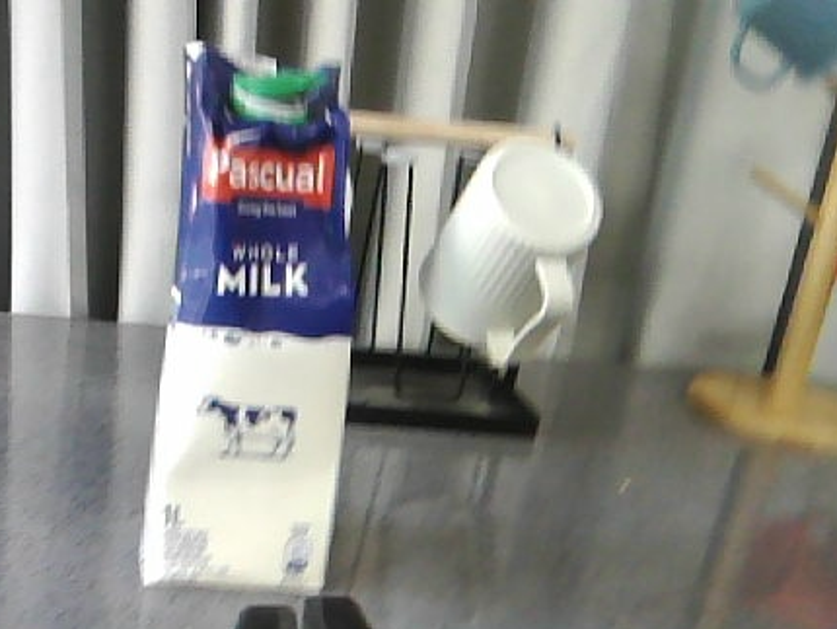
**Question:** In a pixel editor, which arrow, right or left, would you hold to drag a marker placed on the cup at <495, 281> over to the wooden mug tree at <775, 407>?
**Answer:** right

**Question:** A person stands in front of the camera, facing it. Which of their hands, right or left, is farther from the blue mug at <818, 37>?
**Answer:** right

**Question:** If someone looks at a mirrored copy of this photo, which side, left or right, should they search for the blue mug at <818, 37>?
**Answer:** left

**Question:** If the image were displayed upside down on a monitor, which of the blue mug at <818, 37> or the cup at <495, 281> would a viewer see further up the screen?
**Answer:** the cup

**Question:** If the robot clears objects from right to left in the image, which does it pick first, the cup at <495, 281> or the wooden mug tree at <775, 407>?
**Answer:** the wooden mug tree

